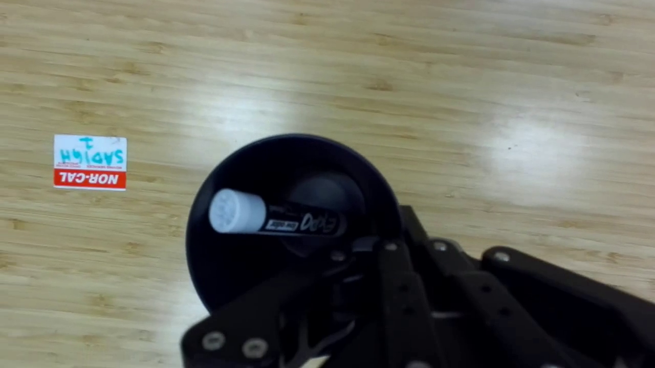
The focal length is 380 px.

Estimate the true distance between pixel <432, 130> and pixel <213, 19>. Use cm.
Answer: 17.3
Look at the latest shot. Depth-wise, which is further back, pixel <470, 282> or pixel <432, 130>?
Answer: pixel <432, 130>
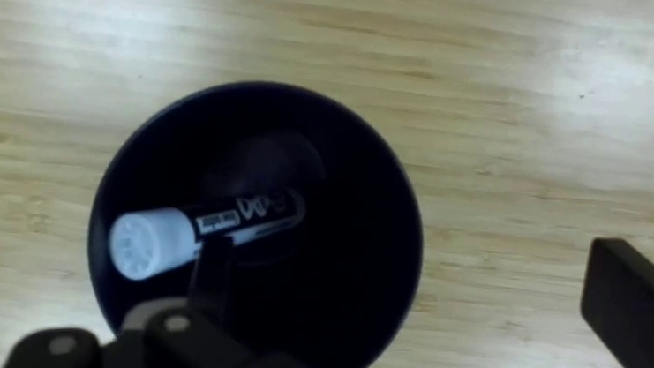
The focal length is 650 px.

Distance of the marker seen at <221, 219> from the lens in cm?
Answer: 20.0
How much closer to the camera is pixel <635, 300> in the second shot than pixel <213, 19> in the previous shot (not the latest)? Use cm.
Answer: 12.1
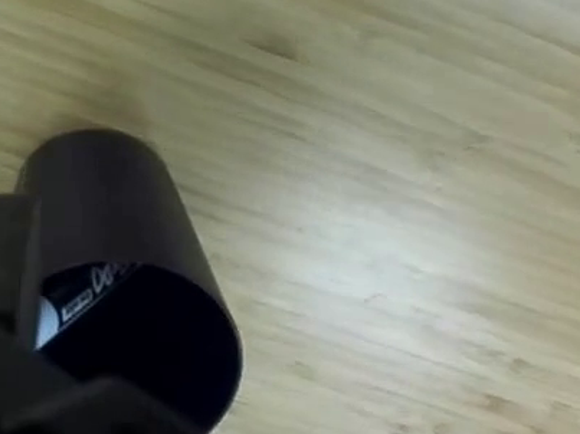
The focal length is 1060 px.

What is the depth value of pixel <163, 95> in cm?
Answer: 43.9
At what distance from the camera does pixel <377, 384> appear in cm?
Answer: 53.8
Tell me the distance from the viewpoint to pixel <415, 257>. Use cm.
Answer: 50.5
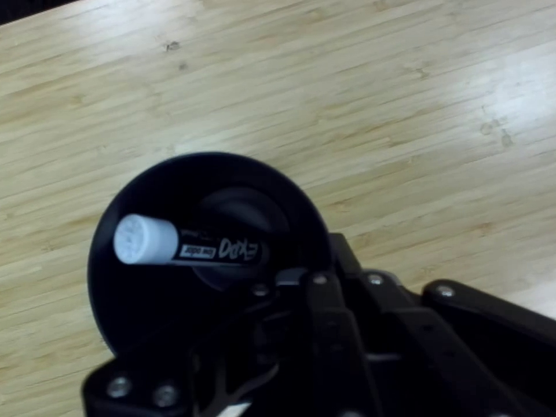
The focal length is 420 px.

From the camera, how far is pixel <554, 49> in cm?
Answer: 27.4
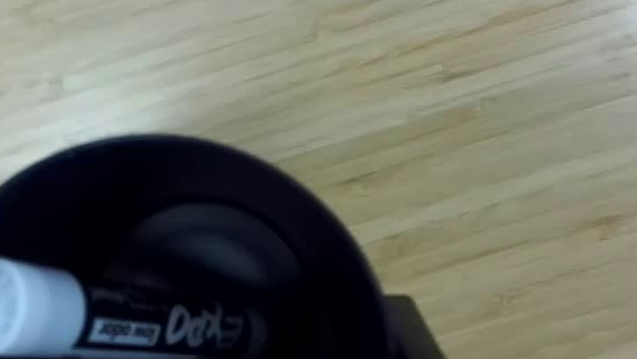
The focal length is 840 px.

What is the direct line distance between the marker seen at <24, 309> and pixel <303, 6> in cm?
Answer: 18.2
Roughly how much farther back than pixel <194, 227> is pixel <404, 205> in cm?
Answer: 7.5
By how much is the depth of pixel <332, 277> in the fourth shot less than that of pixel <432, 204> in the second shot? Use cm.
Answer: 16.6
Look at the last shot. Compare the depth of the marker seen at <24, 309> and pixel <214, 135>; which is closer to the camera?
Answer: marker seen at <24, 309>
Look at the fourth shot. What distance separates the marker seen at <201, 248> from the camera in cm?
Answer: 18.3
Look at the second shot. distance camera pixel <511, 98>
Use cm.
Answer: 29.3
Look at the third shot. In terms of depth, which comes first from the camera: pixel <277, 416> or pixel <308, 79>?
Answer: pixel <308, 79>
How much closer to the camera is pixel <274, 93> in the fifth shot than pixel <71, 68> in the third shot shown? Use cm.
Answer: 12.2
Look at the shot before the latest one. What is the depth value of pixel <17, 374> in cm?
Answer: 26.5
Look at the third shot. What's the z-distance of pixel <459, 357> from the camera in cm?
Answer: 53.9
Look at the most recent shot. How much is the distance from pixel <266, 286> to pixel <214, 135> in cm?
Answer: 8.1
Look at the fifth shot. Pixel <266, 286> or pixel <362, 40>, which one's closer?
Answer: pixel <266, 286>
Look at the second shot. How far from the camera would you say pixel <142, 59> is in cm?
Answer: 27.3
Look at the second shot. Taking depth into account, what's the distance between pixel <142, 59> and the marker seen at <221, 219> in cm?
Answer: 10.8
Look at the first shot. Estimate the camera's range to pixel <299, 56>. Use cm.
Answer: 26.4
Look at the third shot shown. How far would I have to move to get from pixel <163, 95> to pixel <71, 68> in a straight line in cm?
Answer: 4.1
